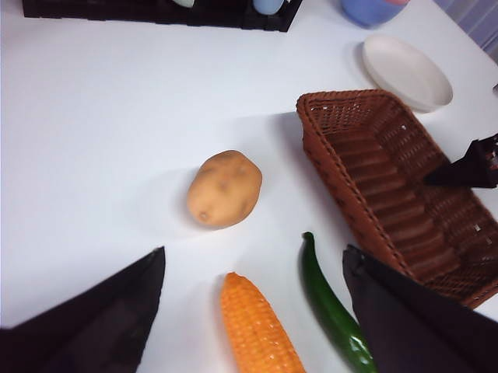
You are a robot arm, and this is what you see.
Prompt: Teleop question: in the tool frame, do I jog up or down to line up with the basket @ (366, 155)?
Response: Down

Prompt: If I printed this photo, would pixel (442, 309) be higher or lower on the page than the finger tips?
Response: Lower

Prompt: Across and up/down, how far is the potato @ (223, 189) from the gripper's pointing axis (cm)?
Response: 2.8cm to the left, then 4.3cm down

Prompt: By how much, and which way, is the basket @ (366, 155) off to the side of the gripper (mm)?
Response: 155mm to the right

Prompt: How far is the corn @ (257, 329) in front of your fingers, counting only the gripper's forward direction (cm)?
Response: ~9.9cm

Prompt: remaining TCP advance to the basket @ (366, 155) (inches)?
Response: ~14.3in

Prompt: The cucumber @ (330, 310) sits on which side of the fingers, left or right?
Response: Right

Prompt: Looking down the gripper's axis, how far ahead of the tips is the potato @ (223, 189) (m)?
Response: ~0.184m

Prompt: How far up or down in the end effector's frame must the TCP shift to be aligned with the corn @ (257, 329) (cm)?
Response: 12.4cm down

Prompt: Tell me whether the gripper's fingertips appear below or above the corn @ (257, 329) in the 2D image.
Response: Above

